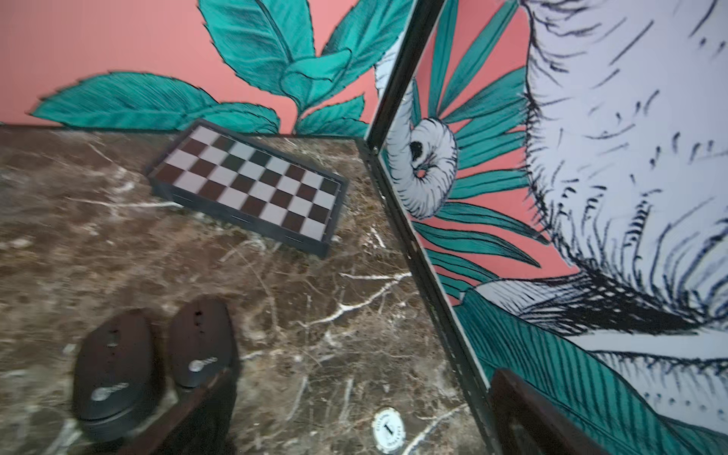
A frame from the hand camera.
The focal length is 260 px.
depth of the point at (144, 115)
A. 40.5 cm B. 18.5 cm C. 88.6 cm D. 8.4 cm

A. 40.5 cm

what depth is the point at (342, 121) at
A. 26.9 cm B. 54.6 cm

B. 54.6 cm

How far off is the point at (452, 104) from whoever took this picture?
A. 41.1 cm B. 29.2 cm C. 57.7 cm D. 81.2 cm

A. 41.1 cm

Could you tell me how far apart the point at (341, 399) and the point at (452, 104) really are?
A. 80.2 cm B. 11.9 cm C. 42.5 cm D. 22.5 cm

C. 42.5 cm

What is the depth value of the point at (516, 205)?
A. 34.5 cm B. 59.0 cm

A. 34.5 cm

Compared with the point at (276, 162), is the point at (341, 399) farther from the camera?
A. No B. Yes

A. No

